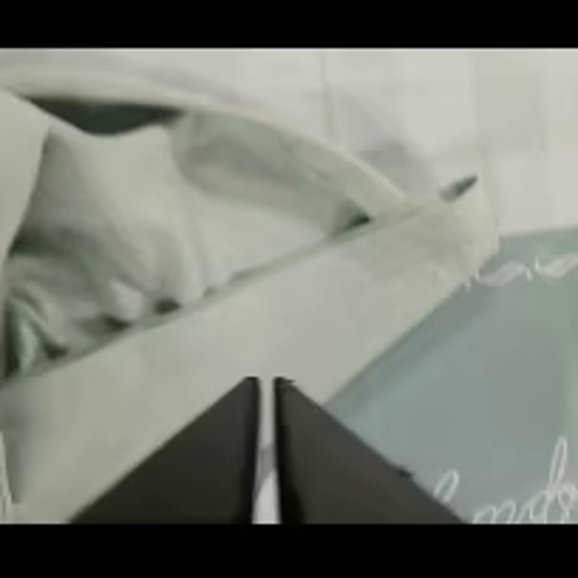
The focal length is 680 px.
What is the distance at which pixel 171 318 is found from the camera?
296 millimetres

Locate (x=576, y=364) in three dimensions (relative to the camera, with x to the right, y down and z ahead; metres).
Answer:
(0.150, 0.039, 0.357)

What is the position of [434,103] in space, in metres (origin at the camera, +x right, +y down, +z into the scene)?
(0.070, -0.089, 0.327)

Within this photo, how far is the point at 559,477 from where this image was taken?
1.169 ft

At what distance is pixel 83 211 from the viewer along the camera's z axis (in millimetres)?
284

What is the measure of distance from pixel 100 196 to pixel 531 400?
9.22 inches

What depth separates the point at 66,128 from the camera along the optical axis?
27.9 cm

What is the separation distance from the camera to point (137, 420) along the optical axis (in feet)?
0.963

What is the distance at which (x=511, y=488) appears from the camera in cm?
34.8

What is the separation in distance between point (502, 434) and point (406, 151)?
15.1cm

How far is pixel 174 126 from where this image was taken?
292mm

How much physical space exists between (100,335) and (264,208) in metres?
0.091

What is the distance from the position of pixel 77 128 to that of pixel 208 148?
0.055 m

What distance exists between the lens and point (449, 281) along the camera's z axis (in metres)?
0.334

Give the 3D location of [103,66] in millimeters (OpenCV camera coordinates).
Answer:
(-77, -92, 282)

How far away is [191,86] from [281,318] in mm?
110

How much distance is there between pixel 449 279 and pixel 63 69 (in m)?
0.198

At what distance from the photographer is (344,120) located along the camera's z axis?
1.032 ft
